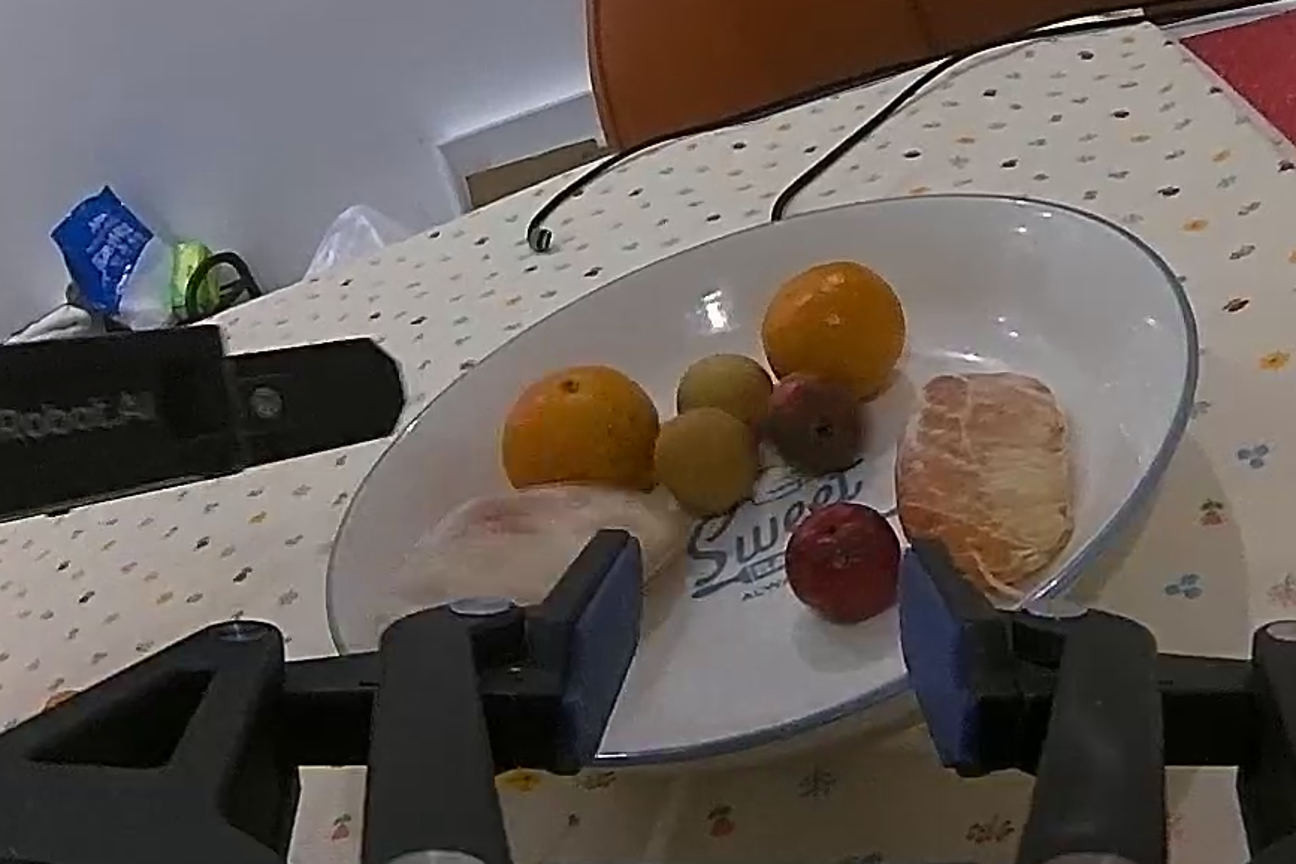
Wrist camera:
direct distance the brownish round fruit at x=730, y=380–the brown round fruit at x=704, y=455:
2.3 cm.
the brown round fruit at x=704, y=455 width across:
2.5 cm.
